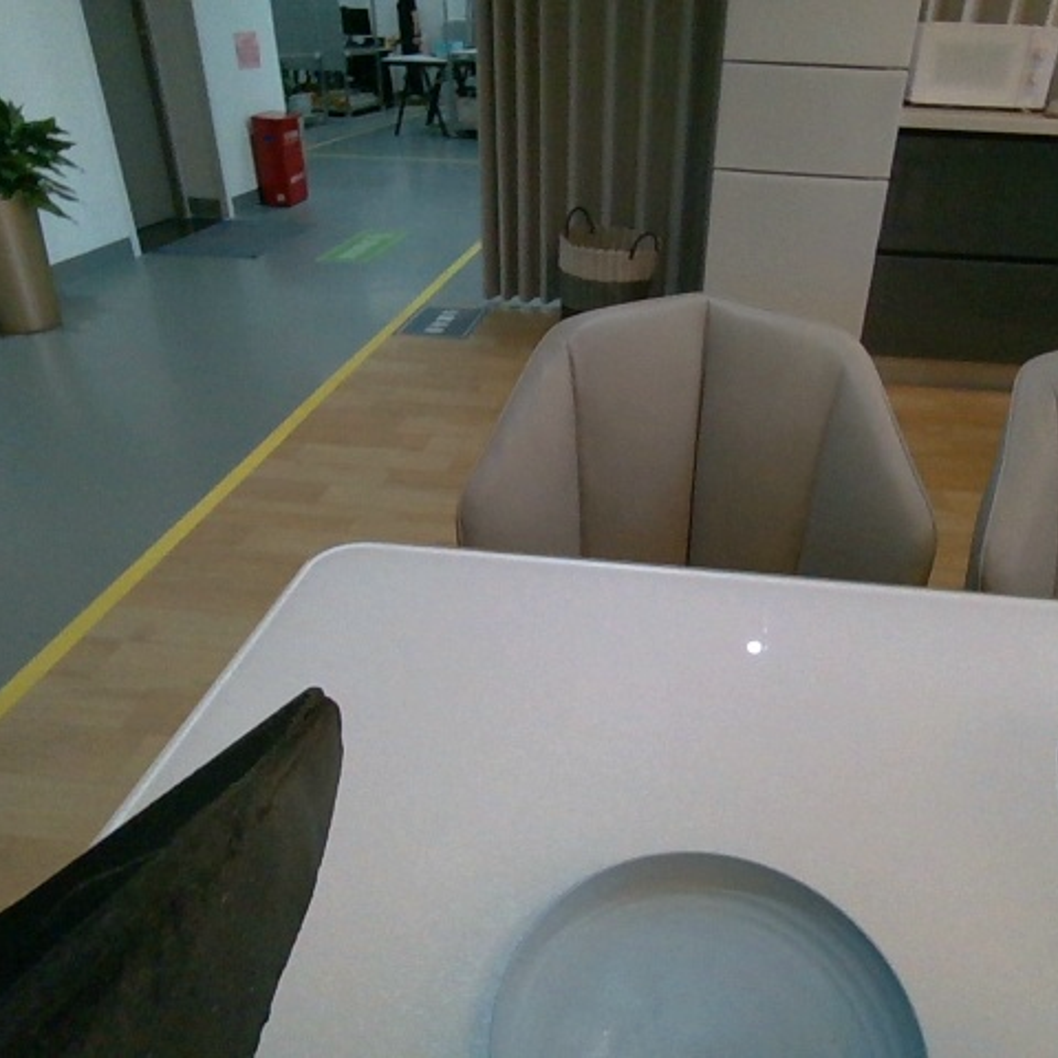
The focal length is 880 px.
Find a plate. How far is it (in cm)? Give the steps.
Position in the image: (695, 966)
Edges: (512, 955), (880, 955)
Apparent size = 880 - 512 = 368 px
Actual size ≈ 18.6 cm
Depth = focal length × actual size / apparent size = 880 × 18.6 / 368 = 44.5 cm
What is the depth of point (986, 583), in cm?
84.5
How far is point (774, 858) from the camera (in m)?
0.513
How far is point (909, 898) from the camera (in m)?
0.487
